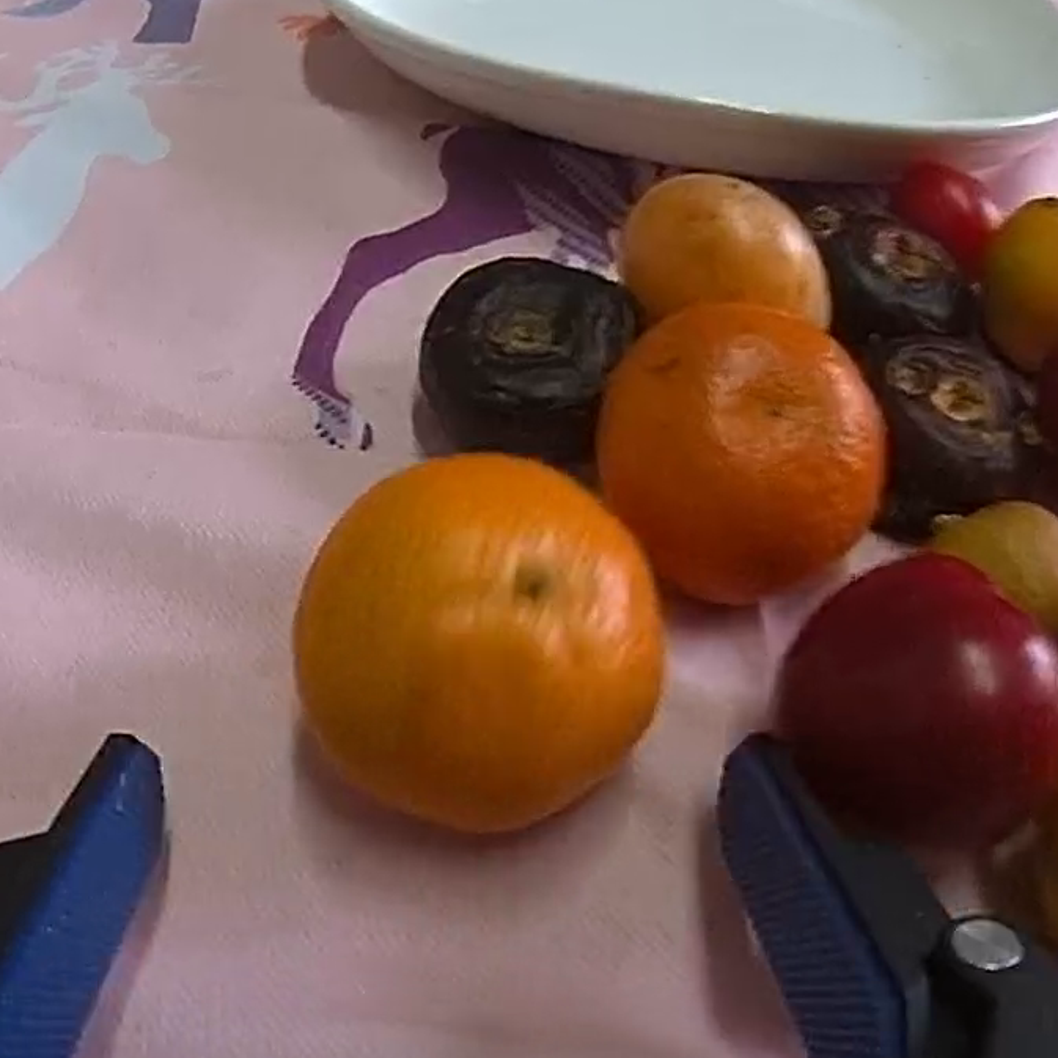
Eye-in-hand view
The large orange is approximately 0.044 meters in width.
Weighing the large orange against the empty white oval plate for camera distance, the nearer is the large orange.
